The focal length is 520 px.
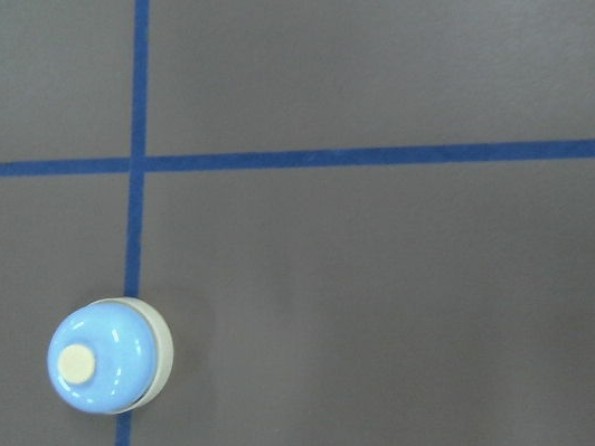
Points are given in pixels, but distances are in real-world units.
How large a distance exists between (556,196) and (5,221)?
340 millimetres

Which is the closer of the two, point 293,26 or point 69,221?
point 293,26

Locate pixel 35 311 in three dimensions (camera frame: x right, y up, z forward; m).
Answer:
(-0.168, -0.057, 0.337)

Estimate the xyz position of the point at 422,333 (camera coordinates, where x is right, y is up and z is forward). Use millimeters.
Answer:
(68, -60, 278)

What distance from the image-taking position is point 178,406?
308 mm

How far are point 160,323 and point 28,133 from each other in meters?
0.157

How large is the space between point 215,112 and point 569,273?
0.220 meters

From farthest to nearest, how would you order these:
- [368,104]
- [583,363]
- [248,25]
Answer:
[248,25] → [368,104] → [583,363]

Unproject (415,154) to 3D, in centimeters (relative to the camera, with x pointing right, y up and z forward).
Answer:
(6.6, 3.8, 28.7)

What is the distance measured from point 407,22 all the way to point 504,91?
6.8cm

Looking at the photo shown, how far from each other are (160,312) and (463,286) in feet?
0.586

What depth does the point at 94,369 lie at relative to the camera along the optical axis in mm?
289

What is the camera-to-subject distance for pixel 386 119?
0.293m

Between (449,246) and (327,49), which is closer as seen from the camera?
(449,246)

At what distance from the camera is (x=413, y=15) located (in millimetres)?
295

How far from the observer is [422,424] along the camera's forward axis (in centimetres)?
27.4

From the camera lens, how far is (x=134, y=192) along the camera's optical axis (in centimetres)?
32.6

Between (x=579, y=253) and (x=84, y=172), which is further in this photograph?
(x=84, y=172)

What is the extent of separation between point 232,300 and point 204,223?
49 mm

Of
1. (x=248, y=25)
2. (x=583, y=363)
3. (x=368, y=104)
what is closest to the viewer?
(x=583, y=363)

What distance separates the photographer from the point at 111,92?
336 mm

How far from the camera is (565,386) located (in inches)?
10.20

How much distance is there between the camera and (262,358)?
0.977ft
